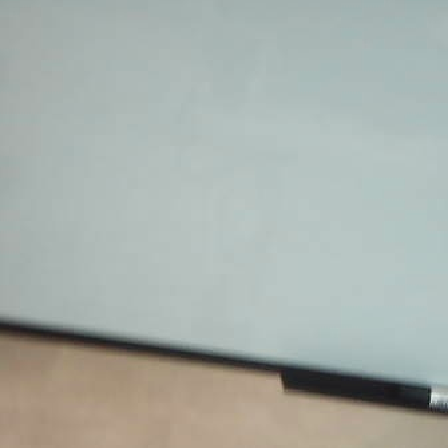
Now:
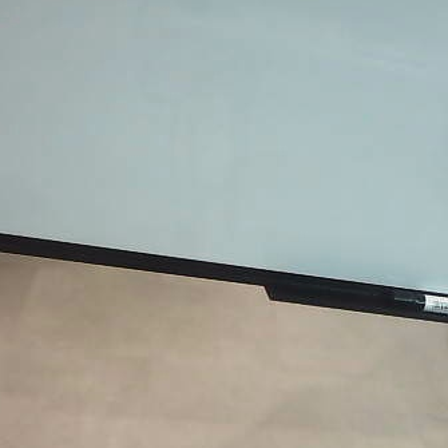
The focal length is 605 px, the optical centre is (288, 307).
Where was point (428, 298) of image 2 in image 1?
[434, 392]
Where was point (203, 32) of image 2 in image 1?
[236, 163]
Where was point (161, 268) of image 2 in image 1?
[187, 356]
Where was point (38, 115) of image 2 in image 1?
[88, 227]
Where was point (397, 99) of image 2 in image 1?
[406, 220]
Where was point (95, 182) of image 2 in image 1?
[133, 282]
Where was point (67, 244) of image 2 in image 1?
[105, 333]
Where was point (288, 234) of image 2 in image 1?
[304, 331]
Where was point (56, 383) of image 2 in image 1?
[80, 437]
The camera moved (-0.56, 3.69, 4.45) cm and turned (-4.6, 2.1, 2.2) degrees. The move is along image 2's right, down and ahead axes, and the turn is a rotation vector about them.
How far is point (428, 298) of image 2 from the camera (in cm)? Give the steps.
Same point in image 1: (434, 392)
Lens distortion: small
Without the rotation = (434, 392) rotated by (4.6, -2.1, -2.2) degrees = (412, 337)
Shift in y = 337 − 298 = 39 px
Pixels from centre = 337 − 307 = 30 px
Depth = (focal length × move down − pixels from centre × move ahead) / shift = (605 × 3.69 − 30 × 4.45) / 39 = (2232.45 − 133.5) / 39 = 2098.95 / 39 = 53.8 cm
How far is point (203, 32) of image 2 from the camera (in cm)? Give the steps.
Same point in image 1: (236, 163)
Lens distortion: small
Without the rotation = (236, 163) rotated by (4.6, -2.1, -2.2) degrees = (206, 112)
Shift in y = 112 − 32 = 80 px
Pixels from centre = 112 − 307 = -195 px
Depth = (focal length × move down − pixels from centre × move ahead) / shift = (605 × 3.69 − (-195) × 4.45) / 80 = (2232.45 − (-867.75)) / 80 = 3100.2 / 80 = 38.8 cm
